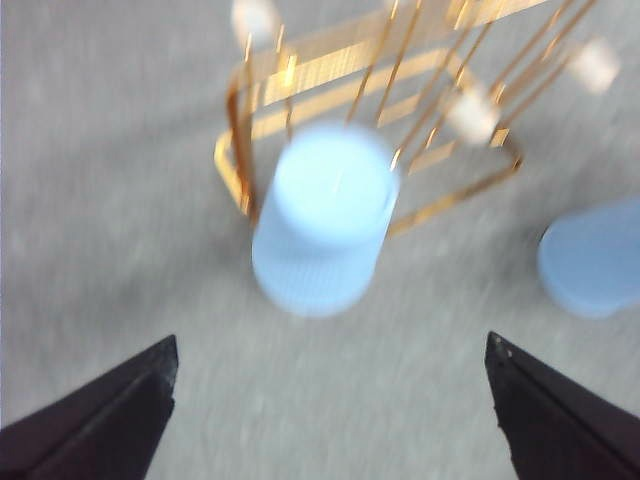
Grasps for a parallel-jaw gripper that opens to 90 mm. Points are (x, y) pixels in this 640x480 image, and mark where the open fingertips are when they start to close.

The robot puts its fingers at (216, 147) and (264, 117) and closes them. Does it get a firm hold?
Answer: Yes

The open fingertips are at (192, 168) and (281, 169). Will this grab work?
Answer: No

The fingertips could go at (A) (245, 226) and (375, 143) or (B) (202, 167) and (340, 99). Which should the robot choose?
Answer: A

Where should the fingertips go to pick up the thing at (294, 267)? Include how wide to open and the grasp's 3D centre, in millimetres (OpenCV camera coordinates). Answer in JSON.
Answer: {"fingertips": [[249, 197], [399, 242]], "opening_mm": 80, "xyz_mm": [-4, -10, 231]}

